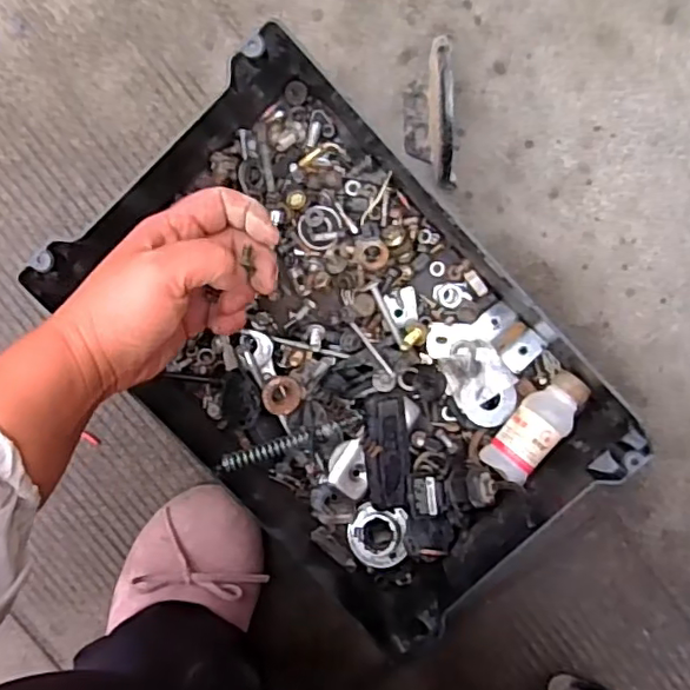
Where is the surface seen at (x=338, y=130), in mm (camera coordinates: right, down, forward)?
(-4, -142, 436)

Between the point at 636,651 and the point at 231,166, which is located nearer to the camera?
the point at 231,166

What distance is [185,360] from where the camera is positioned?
1.503ft

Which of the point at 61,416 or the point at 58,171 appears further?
the point at 58,171

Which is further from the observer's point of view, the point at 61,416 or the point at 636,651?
the point at 636,651

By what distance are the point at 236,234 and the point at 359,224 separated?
0.316 feet

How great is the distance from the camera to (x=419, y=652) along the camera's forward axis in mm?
494

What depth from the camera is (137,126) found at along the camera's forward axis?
452 mm

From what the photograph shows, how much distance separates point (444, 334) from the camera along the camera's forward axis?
0.45 metres

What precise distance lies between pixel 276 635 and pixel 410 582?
0.362ft

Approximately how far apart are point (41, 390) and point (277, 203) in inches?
8.04

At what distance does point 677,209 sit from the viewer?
0.46 metres

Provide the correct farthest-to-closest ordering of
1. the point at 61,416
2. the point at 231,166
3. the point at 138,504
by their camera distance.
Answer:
the point at 138,504 → the point at 231,166 → the point at 61,416

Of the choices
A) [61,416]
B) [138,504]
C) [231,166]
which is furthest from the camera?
[138,504]

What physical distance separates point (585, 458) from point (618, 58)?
0.27 meters

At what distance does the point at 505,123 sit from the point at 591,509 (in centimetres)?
28.4

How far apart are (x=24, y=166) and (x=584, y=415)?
42.7cm

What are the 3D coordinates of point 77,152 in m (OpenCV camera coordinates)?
(-0.185, -0.133, 0.456)

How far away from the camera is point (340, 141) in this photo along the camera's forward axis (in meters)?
0.44

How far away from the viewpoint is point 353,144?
0.44 metres

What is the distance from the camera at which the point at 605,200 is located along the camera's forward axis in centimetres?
45.9

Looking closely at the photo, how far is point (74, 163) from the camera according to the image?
456 mm

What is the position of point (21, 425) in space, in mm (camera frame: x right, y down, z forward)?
(-146, 36, 297)
